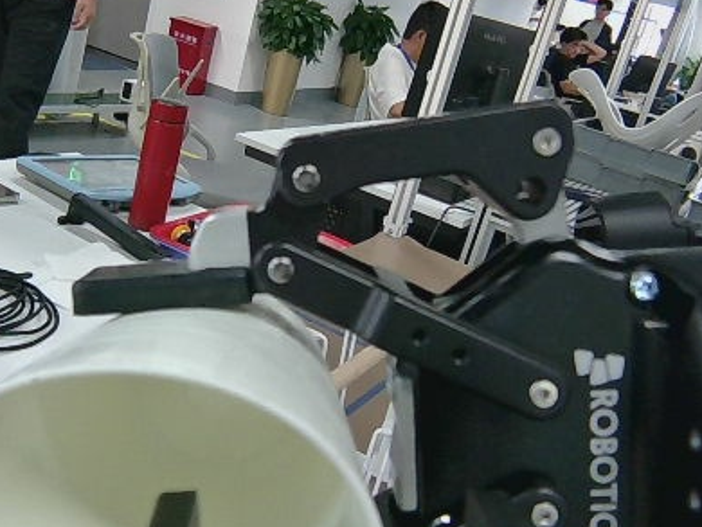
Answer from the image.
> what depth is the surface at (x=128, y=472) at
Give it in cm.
Somewhere near 20.3 centimetres.
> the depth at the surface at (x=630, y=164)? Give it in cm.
Roughly 241.3 centimetres.
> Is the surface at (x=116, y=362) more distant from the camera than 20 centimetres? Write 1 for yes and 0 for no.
0
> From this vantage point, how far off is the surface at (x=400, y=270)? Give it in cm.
Its depth is about 132.8 centimetres.
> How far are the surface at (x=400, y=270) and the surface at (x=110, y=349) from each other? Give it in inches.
~46.7 inches
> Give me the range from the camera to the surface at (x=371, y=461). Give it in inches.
It's about 29.8 inches away.
